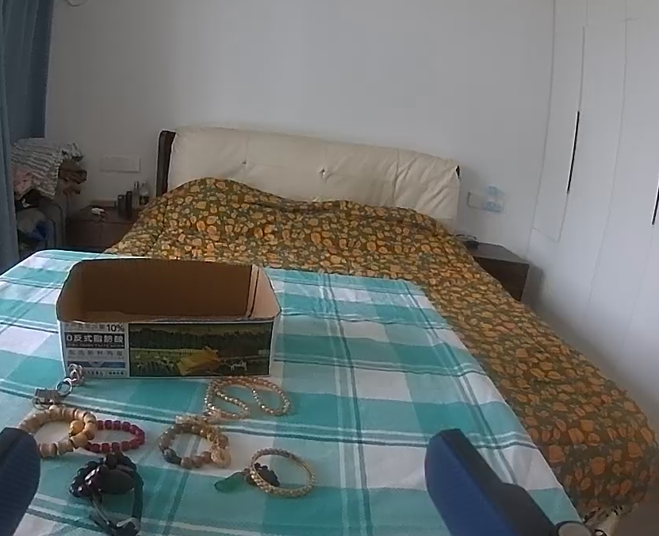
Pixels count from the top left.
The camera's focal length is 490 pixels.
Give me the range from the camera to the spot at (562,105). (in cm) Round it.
Roughly 274 centimetres.
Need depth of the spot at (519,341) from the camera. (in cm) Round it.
Somewhere near 158 centimetres.
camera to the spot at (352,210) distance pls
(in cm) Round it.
I'd estimate 263 centimetres.
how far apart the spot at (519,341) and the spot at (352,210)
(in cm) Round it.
~130 centimetres
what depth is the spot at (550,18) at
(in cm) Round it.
I'd estimate 274 centimetres.
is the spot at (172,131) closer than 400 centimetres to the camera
yep
